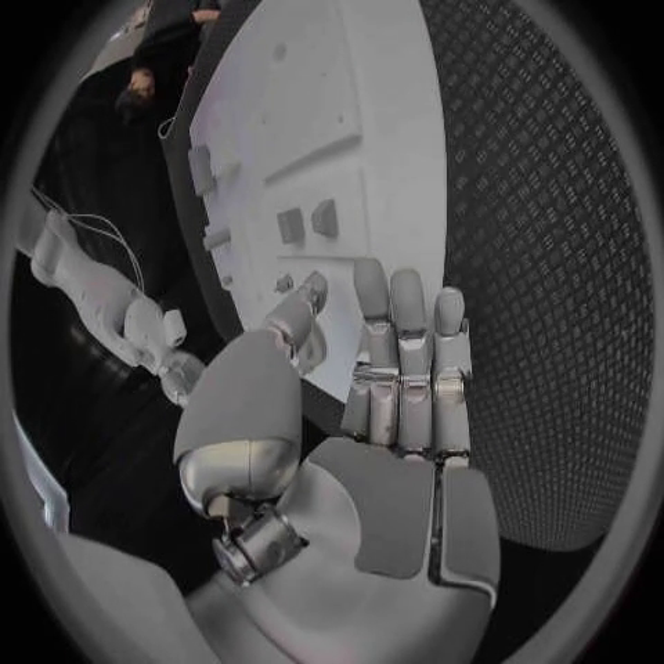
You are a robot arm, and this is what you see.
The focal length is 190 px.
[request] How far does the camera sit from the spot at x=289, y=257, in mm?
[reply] It's about 185 millimeters away.
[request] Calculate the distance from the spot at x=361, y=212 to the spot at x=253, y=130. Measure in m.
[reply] ~0.131 meters
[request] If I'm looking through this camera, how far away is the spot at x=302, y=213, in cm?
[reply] The depth is 14.1 centimeters.
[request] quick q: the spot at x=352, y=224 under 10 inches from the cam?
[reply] Yes
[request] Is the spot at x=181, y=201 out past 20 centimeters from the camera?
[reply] Yes
